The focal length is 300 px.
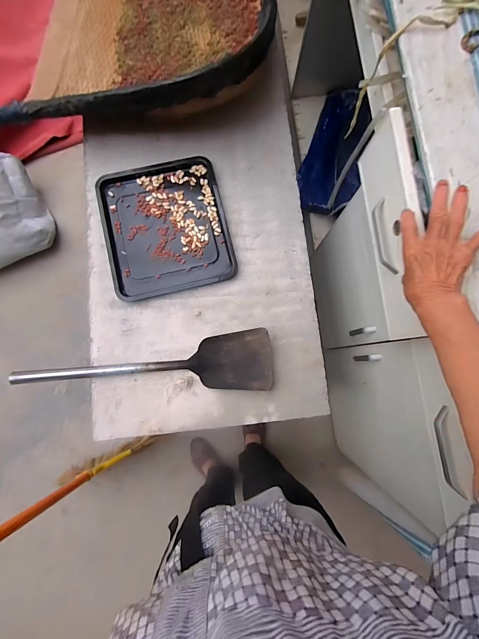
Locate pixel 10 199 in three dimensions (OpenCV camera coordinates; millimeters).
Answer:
(-873, -458, 1160)

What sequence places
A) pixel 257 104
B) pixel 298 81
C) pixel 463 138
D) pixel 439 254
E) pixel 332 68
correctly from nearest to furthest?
pixel 439 254 < pixel 463 138 < pixel 257 104 < pixel 332 68 < pixel 298 81

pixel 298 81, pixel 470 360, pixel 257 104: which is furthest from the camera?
pixel 298 81

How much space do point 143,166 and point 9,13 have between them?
126.9 centimetres

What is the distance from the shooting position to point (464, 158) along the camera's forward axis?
1.454 ft

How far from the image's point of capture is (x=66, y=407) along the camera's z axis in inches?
48.35

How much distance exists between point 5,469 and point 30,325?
611mm

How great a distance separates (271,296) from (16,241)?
3.578 ft

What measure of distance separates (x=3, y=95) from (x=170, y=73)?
1.017 metres

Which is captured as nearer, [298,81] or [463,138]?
[463,138]

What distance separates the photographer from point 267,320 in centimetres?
65.0

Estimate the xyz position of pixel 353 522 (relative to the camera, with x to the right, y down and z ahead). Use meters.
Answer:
(0.356, 0.630, 0.945)

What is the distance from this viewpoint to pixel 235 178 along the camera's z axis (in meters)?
0.705

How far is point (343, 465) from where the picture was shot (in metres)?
1.052

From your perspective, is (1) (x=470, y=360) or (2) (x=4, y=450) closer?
(1) (x=470, y=360)

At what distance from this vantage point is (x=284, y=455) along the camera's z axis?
1141 millimetres

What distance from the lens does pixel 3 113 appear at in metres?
0.576

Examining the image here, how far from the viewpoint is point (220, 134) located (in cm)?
71.9

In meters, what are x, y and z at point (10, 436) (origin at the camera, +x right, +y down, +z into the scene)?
(-0.907, 0.462, 1.201)

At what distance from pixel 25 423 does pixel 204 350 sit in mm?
1026

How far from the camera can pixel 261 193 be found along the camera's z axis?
0.696 m

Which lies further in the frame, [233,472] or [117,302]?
[233,472]

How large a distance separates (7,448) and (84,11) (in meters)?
1.437
